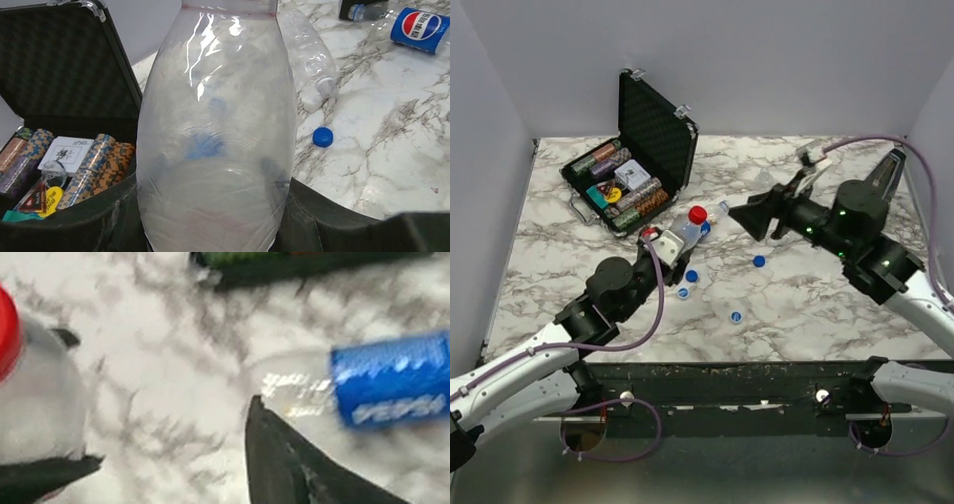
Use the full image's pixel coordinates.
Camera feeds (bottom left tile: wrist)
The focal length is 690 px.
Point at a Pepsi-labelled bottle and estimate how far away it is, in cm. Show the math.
Position in the image: (396, 380)
Endpoints: (429, 335), (440, 418)
Span in pixels = √((440 - 429)² + (418 - 335)²) = 84 px
Real span ≈ 5.4 cm
Depth = focal length × real span / span in pixels = 690 × 5.4 / 84 = 44.4 cm
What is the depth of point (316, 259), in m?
0.54
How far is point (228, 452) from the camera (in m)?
0.52
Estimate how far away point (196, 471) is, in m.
0.52
